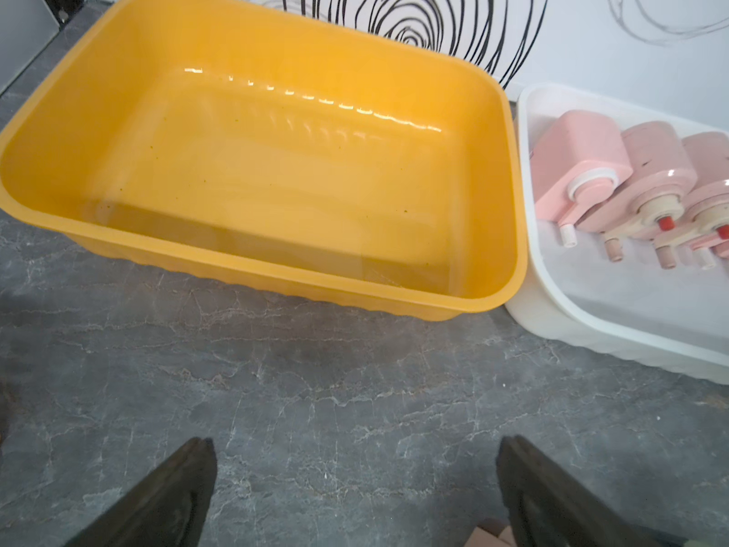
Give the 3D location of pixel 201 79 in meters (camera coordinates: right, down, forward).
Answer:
(-0.171, -0.190, 0.315)

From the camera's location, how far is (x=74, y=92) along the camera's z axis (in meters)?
0.221

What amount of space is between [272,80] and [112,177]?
179 millimetres

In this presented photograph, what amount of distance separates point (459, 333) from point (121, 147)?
13.10 inches

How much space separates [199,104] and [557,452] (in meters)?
0.434

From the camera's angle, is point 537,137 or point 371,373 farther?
point 537,137

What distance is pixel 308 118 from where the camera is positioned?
0.326 meters

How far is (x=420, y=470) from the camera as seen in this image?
216 millimetres

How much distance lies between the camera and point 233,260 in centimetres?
17.8

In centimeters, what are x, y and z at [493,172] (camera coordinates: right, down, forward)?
(11.3, -8.3, 27.3)

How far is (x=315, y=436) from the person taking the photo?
0.697ft

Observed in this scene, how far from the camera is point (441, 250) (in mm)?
290

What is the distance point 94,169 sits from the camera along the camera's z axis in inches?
9.54

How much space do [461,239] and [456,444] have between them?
16.5 centimetres

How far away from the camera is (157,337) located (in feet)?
0.720

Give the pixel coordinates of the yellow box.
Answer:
(250,276)

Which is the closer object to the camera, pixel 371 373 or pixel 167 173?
pixel 371 373

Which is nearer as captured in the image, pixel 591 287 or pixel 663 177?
pixel 663 177
